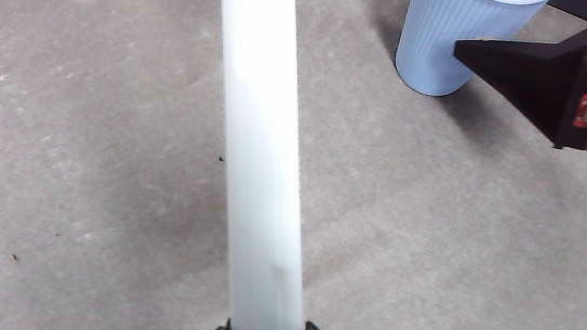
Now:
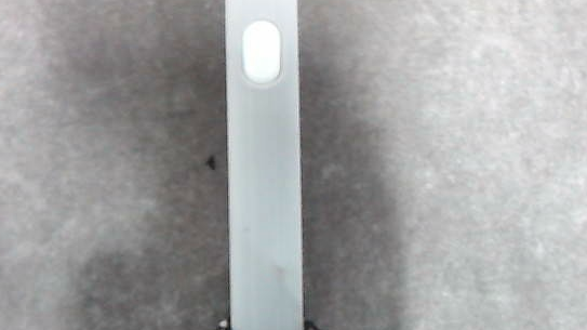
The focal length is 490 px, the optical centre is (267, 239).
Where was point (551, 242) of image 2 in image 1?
[369, 146]
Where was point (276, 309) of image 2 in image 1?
moved
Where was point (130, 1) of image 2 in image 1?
[167, 110]
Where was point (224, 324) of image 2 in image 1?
on the gripper
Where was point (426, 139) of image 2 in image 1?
[303, 123]
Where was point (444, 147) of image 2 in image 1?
[312, 124]
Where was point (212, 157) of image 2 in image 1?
[220, 157]
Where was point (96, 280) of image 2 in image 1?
[192, 214]
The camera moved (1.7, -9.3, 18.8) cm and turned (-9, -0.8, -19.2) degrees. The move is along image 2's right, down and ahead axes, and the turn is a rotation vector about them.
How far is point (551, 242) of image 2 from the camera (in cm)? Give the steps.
Match in image 1: (369, 146)
Lens distortion: small
With the camera's turn undone = (369, 146) rotated by (9, 0.8, 19.2) degrees = (419, 107)
Disparity in y = 107 - 242 = -135 px
Pixels from centre = 107 - 239 = -132 px
Depth = (focal length · move down - pixels from centre · move ahead) / disparity = (490 · (-9.3) - (-132) · 18.8) / (-135) = (-4557 - (-2481.6)) / (-135) = -2075.4 / (-135) = 15.4 cm
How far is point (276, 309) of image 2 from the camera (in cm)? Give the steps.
Match in image 1: it moved, so can't triangulate
Estimated depth ≈ 11.6 cm
